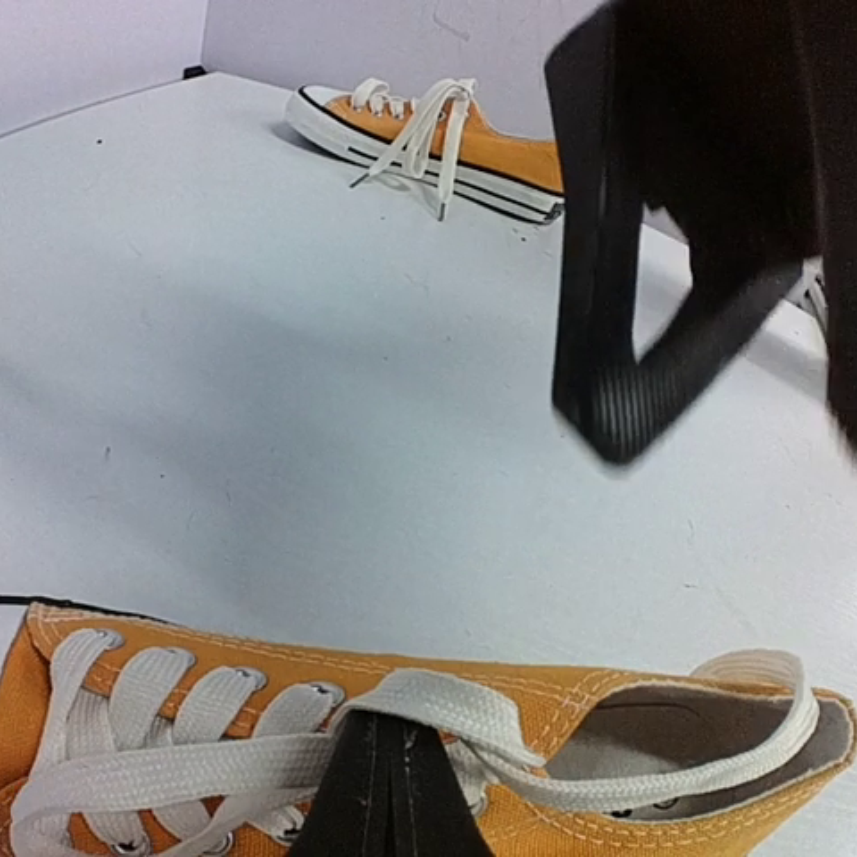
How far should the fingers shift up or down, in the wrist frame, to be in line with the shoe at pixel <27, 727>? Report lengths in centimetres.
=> Down: 1.6cm.
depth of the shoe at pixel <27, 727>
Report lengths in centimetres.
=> 10.1cm.
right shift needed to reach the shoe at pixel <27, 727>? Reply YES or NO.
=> NO.
